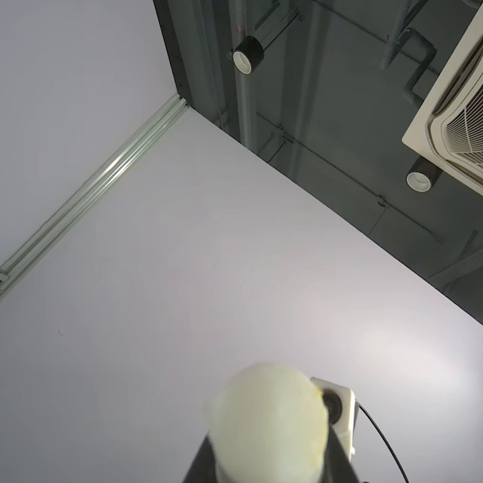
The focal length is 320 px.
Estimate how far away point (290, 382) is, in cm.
7.3
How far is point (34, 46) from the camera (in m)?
0.482
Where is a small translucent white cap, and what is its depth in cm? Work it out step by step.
Location: (266, 414)
Endpoints: (215, 455), (327, 433)
Apparent size = sqrt((327 - 215)**2 + (455 - 433)**2) = 114 px
Actual size ~ 2.5 cm
Distance = focal length * actual size / apparent size = 320 * 2.5 / 114 = 7.0 cm
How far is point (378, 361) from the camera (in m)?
0.662
